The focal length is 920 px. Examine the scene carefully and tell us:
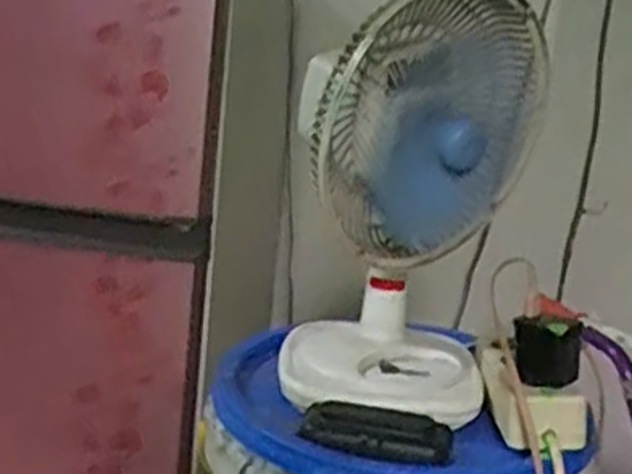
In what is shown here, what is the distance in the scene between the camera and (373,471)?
2.068 ft

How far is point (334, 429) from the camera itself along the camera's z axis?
0.650 meters

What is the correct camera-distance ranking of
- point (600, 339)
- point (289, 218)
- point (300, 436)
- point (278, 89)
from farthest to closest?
point (289, 218), point (278, 89), point (600, 339), point (300, 436)

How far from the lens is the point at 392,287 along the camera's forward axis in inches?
31.78

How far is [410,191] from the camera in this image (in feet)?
2.367

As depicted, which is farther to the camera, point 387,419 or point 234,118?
point 234,118

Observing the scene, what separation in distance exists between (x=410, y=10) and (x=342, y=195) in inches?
5.97

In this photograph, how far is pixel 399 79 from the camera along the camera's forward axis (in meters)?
0.685

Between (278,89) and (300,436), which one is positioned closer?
(300,436)

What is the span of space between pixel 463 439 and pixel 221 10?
2.662ft

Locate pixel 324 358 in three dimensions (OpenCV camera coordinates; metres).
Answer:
(0.007, 0.097, 0.742)

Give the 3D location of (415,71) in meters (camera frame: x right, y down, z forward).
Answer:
(0.074, -0.123, 0.684)

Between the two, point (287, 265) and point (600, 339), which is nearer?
point (600, 339)

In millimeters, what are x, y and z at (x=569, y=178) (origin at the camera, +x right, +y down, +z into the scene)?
(500, -116, 1816)

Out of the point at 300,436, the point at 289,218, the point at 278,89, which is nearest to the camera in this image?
the point at 300,436

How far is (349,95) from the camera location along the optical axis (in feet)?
2.293

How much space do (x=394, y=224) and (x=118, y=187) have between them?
880mm

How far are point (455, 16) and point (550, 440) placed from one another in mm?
319

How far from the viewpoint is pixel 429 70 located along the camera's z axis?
2.262 ft

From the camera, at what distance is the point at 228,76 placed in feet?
4.230

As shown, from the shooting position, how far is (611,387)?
3.734ft

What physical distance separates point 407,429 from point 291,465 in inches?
3.41

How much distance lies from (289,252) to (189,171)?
248 mm
